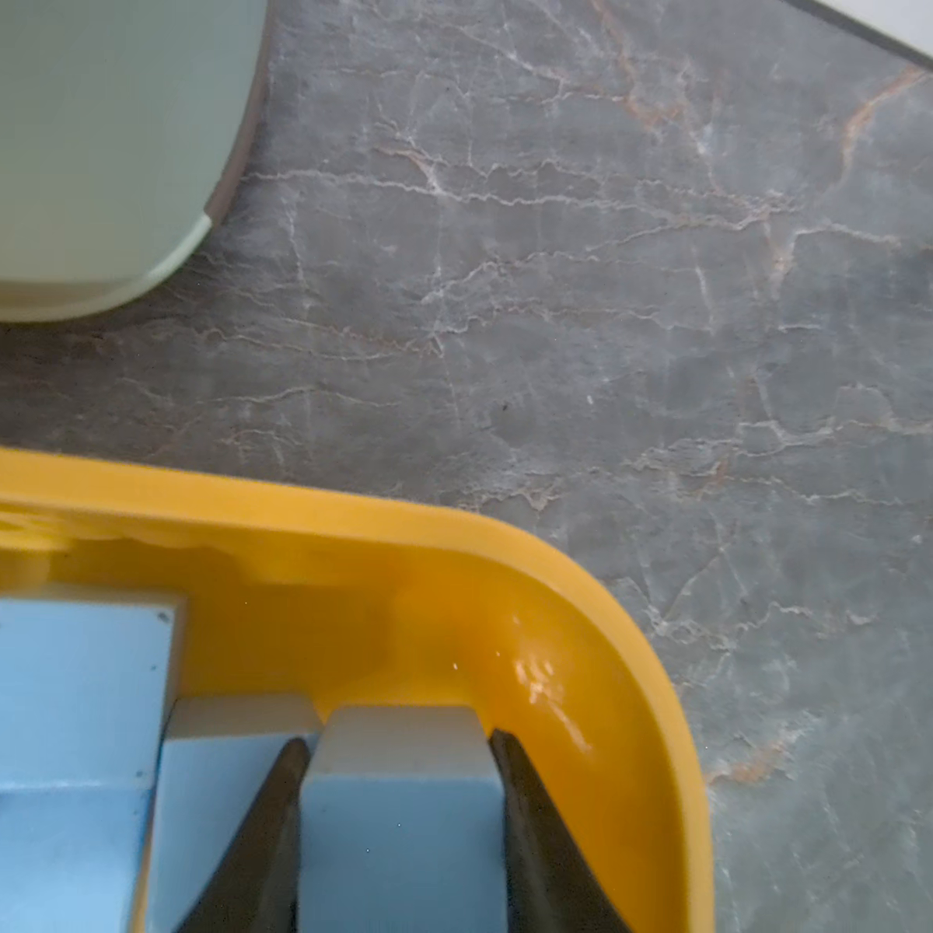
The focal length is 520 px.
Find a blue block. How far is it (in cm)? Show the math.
Location: (398, 832)
Edge pixels: (301, 819), (504, 819)
Span in the image = 504 − 301 = 203 px
True span ≈ 2.9 cm
Depth = focal length × true span ÷ span in the image = 520 × 2.9 ÷ 203 = 7.4 cm
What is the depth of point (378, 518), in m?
0.073
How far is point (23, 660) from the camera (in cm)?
8.9
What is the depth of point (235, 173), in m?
0.121
